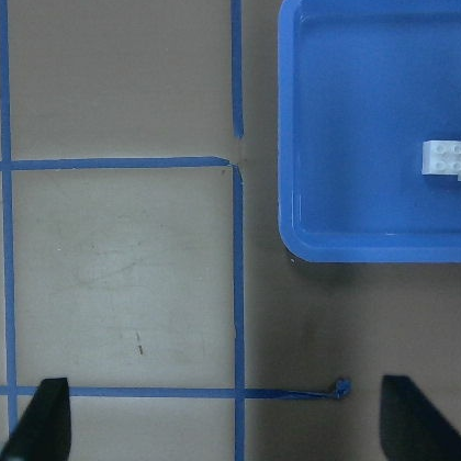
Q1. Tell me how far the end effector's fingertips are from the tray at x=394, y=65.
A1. About 436 mm

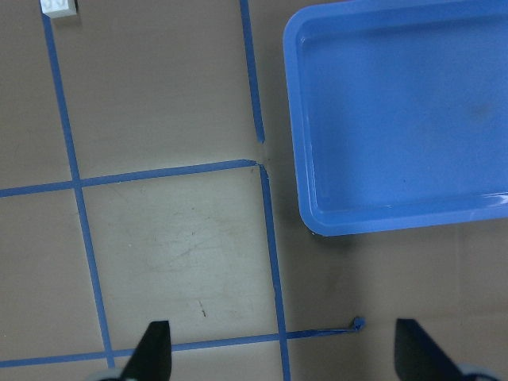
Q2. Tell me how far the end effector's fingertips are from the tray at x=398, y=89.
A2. About 381 mm

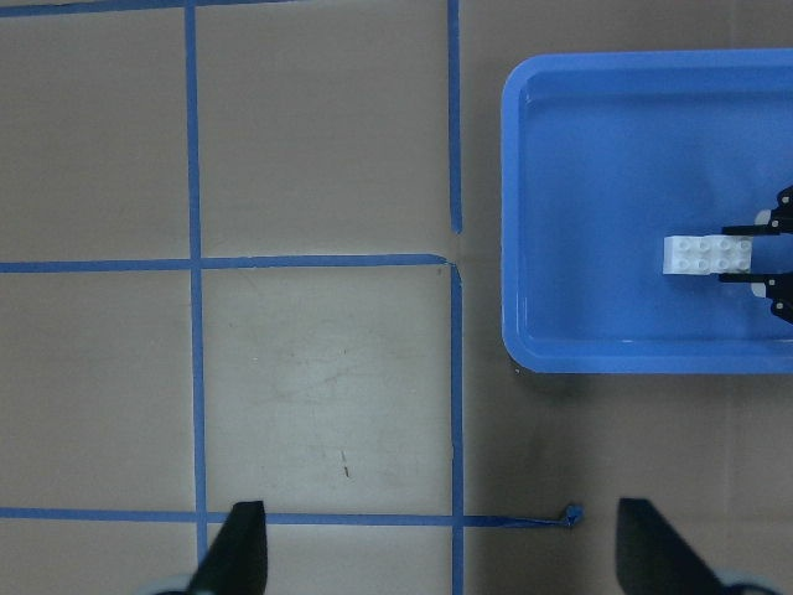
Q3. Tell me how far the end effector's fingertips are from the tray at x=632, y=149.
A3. About 438 mm

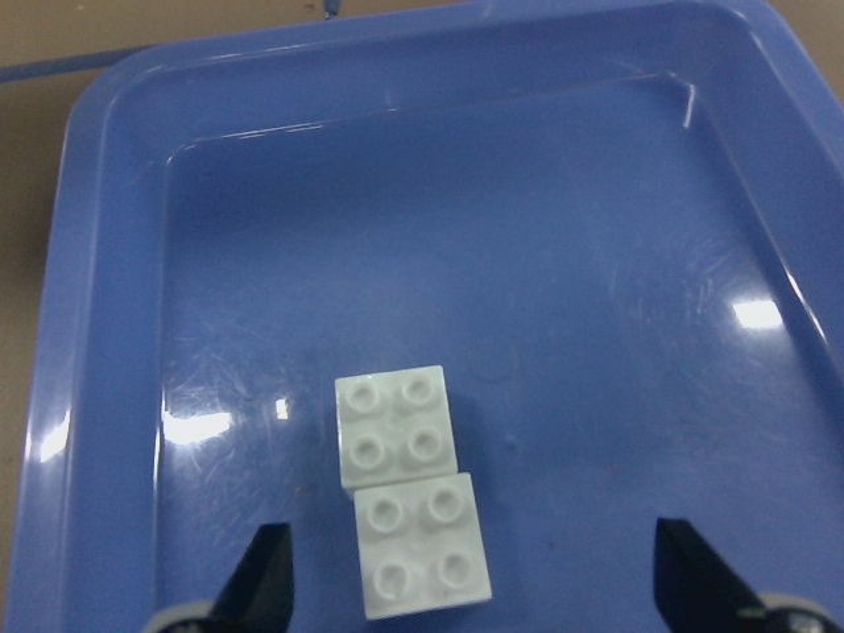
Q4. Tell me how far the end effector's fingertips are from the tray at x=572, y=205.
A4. About 129 mm

